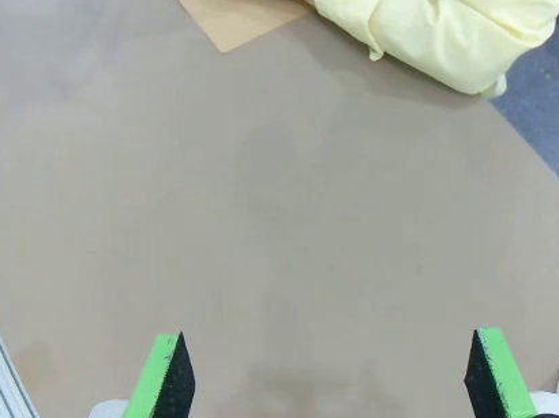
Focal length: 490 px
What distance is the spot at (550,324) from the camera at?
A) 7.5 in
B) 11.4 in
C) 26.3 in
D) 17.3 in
D)
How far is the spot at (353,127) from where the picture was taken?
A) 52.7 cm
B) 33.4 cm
A)
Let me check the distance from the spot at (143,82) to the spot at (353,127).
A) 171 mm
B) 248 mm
B)
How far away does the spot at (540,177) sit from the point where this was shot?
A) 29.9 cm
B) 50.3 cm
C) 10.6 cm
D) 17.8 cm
B)
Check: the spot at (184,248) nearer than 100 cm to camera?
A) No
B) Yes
B)
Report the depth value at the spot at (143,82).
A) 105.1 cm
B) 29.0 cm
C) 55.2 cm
C)
